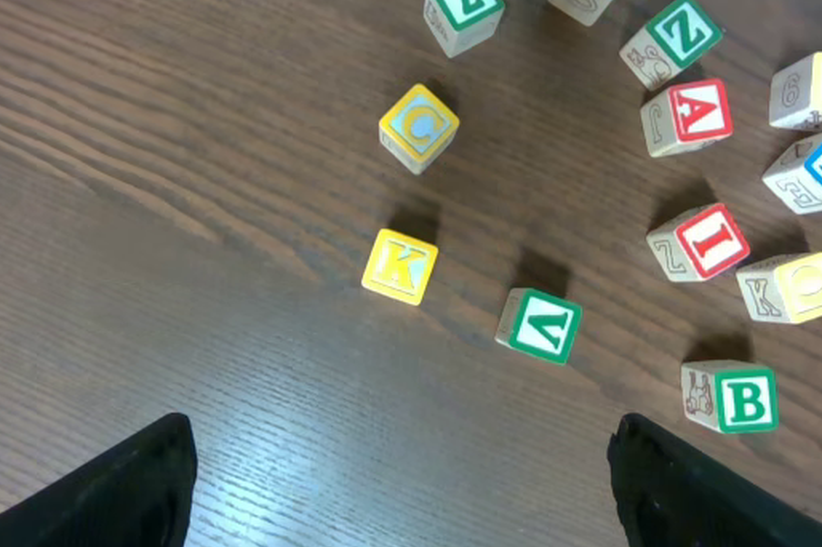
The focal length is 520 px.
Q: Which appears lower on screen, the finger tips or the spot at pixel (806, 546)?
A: the spot at pixel (806, 546)
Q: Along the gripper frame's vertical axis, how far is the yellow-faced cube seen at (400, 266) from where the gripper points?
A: down 4 centimeters
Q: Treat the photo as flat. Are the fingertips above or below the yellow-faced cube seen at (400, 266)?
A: below
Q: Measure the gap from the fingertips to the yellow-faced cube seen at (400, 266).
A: 16 centimeters
